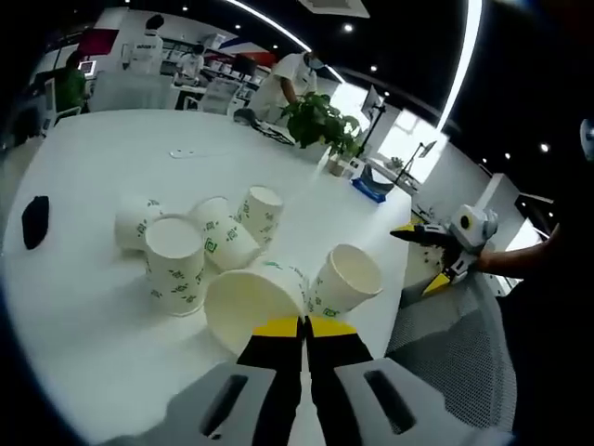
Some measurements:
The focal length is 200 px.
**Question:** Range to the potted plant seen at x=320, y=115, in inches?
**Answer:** It's 28.3 inches away.

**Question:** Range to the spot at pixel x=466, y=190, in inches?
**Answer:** It's 155.9 inches away.

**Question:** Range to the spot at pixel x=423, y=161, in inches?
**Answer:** It's 174.4 inches away.

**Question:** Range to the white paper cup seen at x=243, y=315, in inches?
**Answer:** It's 4.3 inches away.

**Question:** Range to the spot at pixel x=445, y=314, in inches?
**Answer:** It's 10.6 inches away.

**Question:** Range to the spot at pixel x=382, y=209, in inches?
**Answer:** It's 31.6 inches away.

